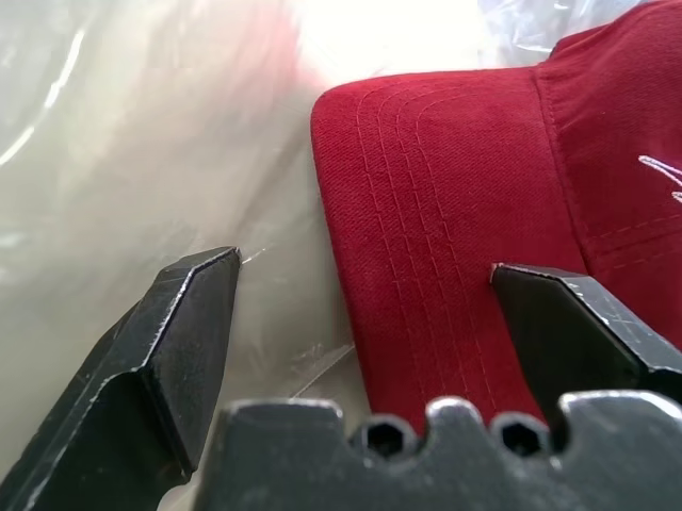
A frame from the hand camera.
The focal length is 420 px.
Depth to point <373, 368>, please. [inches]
4.0
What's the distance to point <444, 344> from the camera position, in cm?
10.2
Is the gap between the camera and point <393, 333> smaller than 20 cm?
Yes.
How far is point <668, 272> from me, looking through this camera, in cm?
10.1
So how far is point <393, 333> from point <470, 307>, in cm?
2.0
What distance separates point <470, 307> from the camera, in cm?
10.3
